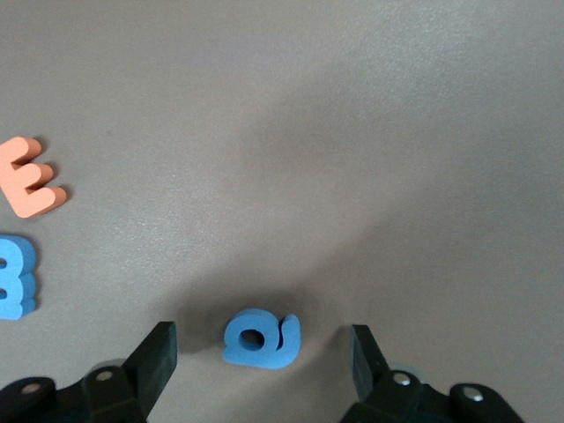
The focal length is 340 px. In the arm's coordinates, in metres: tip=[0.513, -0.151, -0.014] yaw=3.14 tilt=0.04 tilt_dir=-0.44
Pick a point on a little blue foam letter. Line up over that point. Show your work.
Little blue foam letter: pixel (262, 338)
Spot straight below the gripper: (263, 344)
Gap right in the image: about 0.000 m
Gap up in the image: about 0.007 m
Image right, in the arm's axes = (cos(yaw), sin(yaw)) = (cos(3.14), sin(3.14)) = (-1.000, 0.002)
Image up, in the arm's axes = (-sin(yaw), cos(yaw)) = (-0.002, -1.000)
Move = gap right * image right + gap up * image up = 0.000 * (-1.000, 0.002) + 0.007 * (-0.002, -1.000) = (0.000, -0.007) m
New position = tip + move = (0.513, -0.151) + (0.000, -0.007) = (0.513, -0.158) m
Distance to move = sqrt(0.000^2 + (-0.007)^2) = 0.007 m
Lined up already (within 0.02 m)? 0.007 < 0.02, so yes
